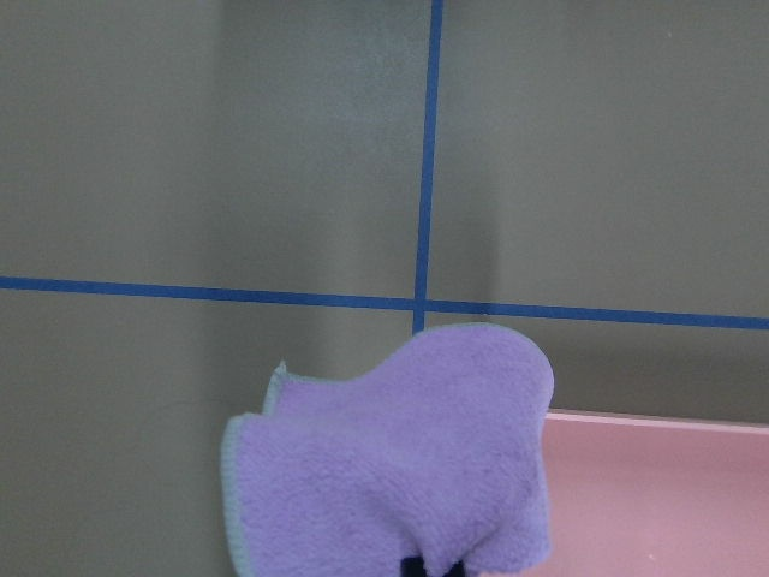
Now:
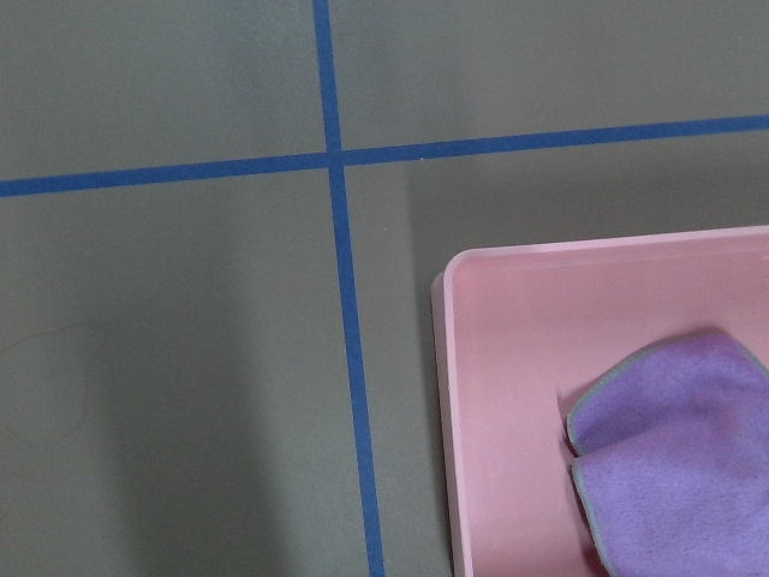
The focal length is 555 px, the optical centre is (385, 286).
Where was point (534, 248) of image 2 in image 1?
[559, 414]
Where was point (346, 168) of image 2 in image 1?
[427, 313]
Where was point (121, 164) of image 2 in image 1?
[265, 286]
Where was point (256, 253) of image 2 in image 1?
[351, 366]
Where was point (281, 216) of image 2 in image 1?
[374, 342]
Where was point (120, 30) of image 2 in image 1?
[281, 191]
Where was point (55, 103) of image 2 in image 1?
[227, 237]
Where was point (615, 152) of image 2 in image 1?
[636, 330]
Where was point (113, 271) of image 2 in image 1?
[246, 363]
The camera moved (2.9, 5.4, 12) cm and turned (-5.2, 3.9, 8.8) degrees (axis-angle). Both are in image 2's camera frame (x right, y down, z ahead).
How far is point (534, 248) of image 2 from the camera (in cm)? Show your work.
Match in image 1: (559, 414)
Lens distortion: small
With the camera's turn undone = (559, 414) rotated by (5.2, -3.9, -8.8) degrees = (529, 336)
Disparity in y = 336 − 248 = 88 px
Pixels from centre = 336 − 286 = 50 px
Depth = (focal length × move down − pixels from centre × move ahead) ÷ disparity = (555 × 5.4 − 50 × 12) ÷ 88 = (2997 − 600) ÷ 88 = 2397 ÷ 88 = 27.2 cm
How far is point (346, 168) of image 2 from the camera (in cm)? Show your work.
Match in image 1: (427, 313)
Lens distortion: small
With the camera's turn undone = (427, 313) rotated by (5.2, -3.9, -8.8) degrees = (389, 259)
Disparity in y = 259 − 168 = 91 px
Pixels from centre = 259 − 286 = -27 px
Depth = (focal length × move down − pixels from centre × move ahead) ÷ disparity = (555 × 5.4 − (-27) × 12) ÷ 91 = (2997 − (-324)) ÷ 91 = 3321 ÷ 91 = 36.5 cm
